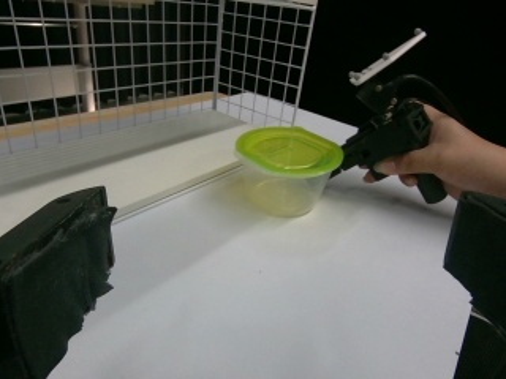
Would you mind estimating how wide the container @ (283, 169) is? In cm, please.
9.6cm
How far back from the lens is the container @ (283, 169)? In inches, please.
12.5in
